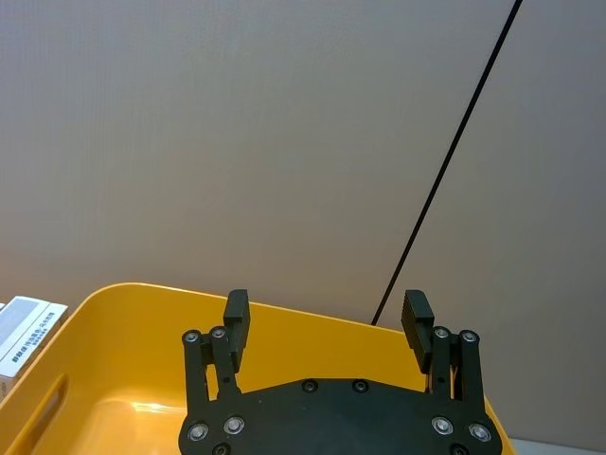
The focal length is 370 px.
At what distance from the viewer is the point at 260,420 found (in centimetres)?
11.0

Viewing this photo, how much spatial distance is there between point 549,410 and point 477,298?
0.18m

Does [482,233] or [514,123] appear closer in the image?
[514,123]

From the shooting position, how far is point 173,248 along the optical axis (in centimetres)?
28.3

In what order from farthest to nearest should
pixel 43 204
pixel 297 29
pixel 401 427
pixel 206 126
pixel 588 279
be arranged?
1. pixel 588 279
2. pixel 43 204
3. pixel 206 126
4. pixel 297 29
5. pixel 401 427

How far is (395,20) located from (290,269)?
185mm

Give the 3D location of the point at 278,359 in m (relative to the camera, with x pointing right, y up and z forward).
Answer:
(-0.022, -0.113, 0.318)

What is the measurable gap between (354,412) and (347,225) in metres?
0.18

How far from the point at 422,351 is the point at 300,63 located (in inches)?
6.83

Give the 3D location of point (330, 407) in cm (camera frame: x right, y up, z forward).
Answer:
(0.8, -5.4, 11.2)

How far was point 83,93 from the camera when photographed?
0.750 ft

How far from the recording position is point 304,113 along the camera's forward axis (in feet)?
0.78

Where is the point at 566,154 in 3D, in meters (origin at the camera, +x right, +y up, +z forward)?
(0.178, 0.050, 0.251)

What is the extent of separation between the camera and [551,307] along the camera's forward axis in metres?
0.32

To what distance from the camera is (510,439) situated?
1.326ft

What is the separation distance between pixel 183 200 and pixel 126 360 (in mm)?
149

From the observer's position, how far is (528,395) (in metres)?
0.37

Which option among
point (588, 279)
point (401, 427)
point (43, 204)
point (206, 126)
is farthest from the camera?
point (588, 279)

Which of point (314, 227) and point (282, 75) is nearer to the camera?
point (282, 75)

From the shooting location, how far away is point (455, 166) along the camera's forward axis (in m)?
0.26

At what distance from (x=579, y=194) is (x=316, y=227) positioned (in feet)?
0.63

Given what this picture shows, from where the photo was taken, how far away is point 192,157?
25.0cm

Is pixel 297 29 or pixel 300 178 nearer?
pixel 297 29
